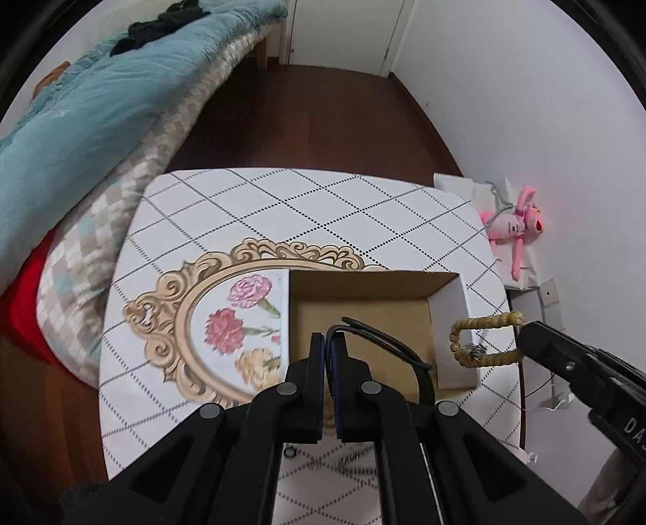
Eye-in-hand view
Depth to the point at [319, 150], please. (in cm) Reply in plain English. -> Measured from the camera, the point at [319, 150] is 102.7 cm away.
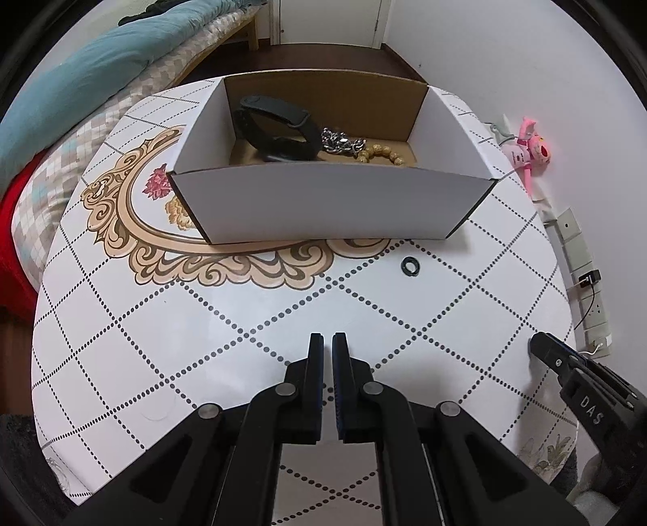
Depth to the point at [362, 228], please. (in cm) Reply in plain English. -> Measured from the camera, the point at [362, 228] is 15.7 cm away.
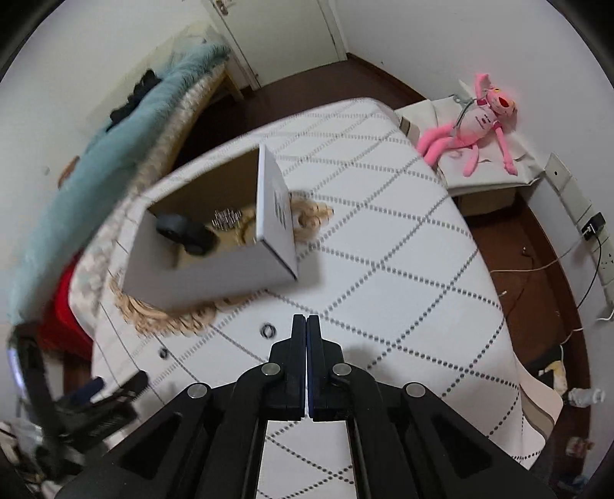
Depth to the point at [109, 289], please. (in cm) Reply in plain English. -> Measured from the camera, the point at [109, 289] is 32.6 cm away.
